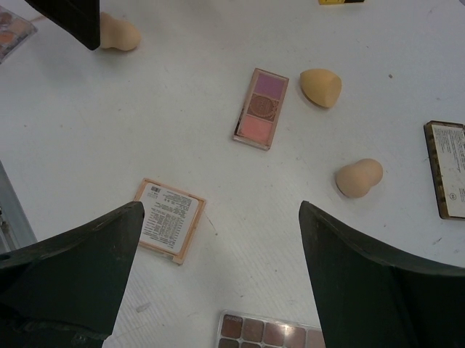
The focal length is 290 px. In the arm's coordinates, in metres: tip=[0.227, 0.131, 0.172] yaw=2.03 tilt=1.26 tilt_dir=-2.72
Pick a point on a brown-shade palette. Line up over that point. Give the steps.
Brown-shade palette: at (241, 330)
Where the gripper would land: (206, 247)
Error right in the picture ≈ 0.037 m
Error up in the picture ≈ -0.077 m
Picture right, in the arm's axes = (cos(yaw), sin(yaw)) = (cos(2.03), sin(2.03)) = (-0.443, 0.896)
Picture up, in the arm's axes = (-sin(yaw), cos(yaw)) = (-0.896, -0.443)
Move = error right × picture right + error up × picture up = 0.037 × (-0.443, 0.896) + (-0.077) × (-0.896, -0.443) = (0.053, 0.067) m
Target = tip + move = (0.227, 0.131) + (0.053, 0.067) = (0.280, 0.198) m
Length of the move = √(0.053² + 0.067²) = 0.085 m
Lined up already (within 0.02 m)? 0.085 ≥ 0.02, so no
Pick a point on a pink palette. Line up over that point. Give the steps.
Pink palette: at (256, 127)
Where the gripper would land: (206, 247)
Error right in the picture ≈ 0.052 m
Error up in the picture ≈ 0.142 m
Picture right, in the arm's axes = (cos(yaw), sin(yaw)) = (cos(2.03), sin(2.03)) = (-0.443, 0.896)
Picture up, in the arm's axes = (-sin(yaw), cos(yaw)) = (-0.896, -0.443)
Move = error right × picture right + error up × picture up = 0.052 × (-0.443, 0.896) + 0.142 × (-0.896, -0.443) = (-0.150, -0.016) m
Target = tip + move = (0.227, 0.131) + (-0.150, -0.016) = (0.077, 0.115) m
Length of the move = √((-0.150)² + (-0.016)²) = 0.151 m
Lined up already (within 0.02 m)? 0.151 ≥ 0.02, so no
